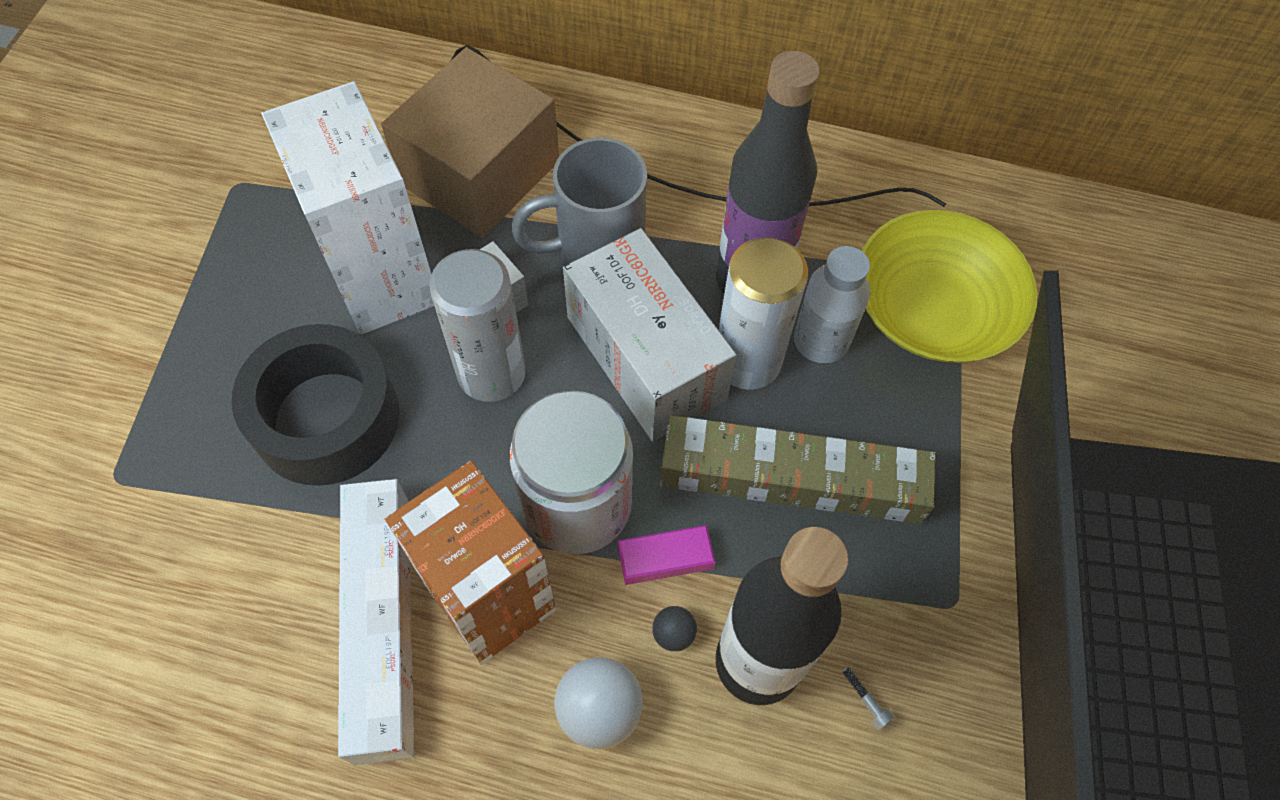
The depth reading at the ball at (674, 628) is 67 centimeters.
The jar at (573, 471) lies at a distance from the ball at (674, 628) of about 13 centimeters.
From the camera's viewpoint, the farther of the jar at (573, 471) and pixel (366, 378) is pixel (366, 378).
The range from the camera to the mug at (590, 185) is 82 centimeters.
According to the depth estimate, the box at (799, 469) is 72 centimeters from the camera.
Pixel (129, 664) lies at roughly 69 centimeters from the camera.
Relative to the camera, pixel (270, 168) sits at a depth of 88 centimeters.
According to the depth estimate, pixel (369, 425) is 72 centimeters from the camera.
